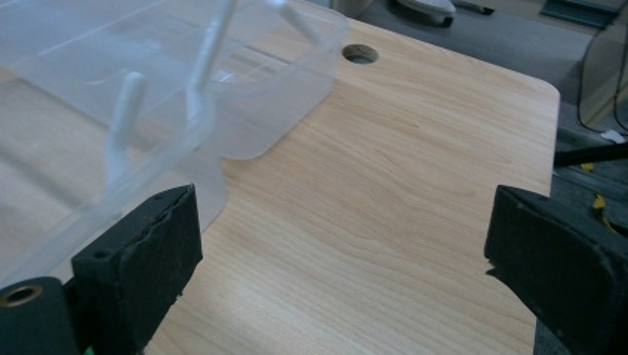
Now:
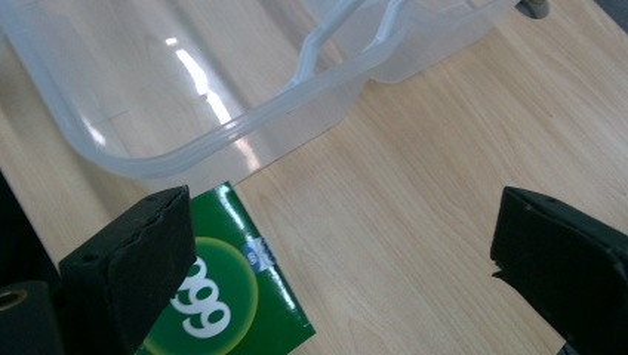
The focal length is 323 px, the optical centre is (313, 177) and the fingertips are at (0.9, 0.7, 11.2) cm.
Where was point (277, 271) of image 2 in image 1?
out of view
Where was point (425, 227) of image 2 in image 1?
[342, 272]
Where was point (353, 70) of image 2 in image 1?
[173, 154]
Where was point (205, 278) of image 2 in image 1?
out of view
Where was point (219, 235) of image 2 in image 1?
out of view
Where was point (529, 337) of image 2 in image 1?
[499, 340]
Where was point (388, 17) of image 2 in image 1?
[192, 100]
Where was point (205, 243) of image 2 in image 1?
out of view
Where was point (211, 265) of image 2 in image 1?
out of view
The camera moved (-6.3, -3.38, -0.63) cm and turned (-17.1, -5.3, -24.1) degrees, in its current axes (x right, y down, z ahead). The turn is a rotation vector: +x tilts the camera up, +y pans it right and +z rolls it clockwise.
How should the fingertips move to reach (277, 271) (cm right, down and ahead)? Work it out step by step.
Match in image 1: out of view, so can't triangulate
Depth ≈ 15.4 cm
Right of the camera = (x - centre x) × depth / focal length = (277 - 313) × 15.4 / 323 = -1.7 cm
Down from the camera = (y - centre y) × depth / focal length = (271 - 177) × 15.4 / 323 = 4.5 cm
From the fingertips = (right, down, depth) - fingertips = (-1.7, 4.5, 15.4) - (0.9, 0.7, 11.2) = (-2.6, 3.8, 4.2) cm
Would the fingertips close on that exact spot? no
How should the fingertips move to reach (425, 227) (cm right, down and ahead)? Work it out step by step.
Match in image 1: (342, 272)
Lens distortion: small
Without the rotation = (342, 272) rotated by (17.1, 5.3, 24.1) degrees = (349, 185)
Shift in x = 349 - 425 = -76 px
Pixels from centre = 349 - 313 = 36 px
Depth = (focal length × move right - pixels from centre × move ahead) / shift = (323 × (-6.3) - 36 × (-0.63)) / (-76) = (-2034.9 - (-22.68)) / (-76) = -2012.22 / (-76) = 26.5 cm
Right of the camera = (x - centre x) × depth / focal length = (425 - 313) × 26.5 / 323 = 9.2 cm
Down from the camera = (y - centre y) × depth / focal length = (227 - 177) × 26.5 / 323 = 4.1 cm
From the fingertips = (right, down, depth) - fingertips = (9.2, 4.1, 26.5) - (0.9, 0.7, 11.2) = (8.3, 3.4, 15.3) cm
Would the fingertips close on that exact spot? no
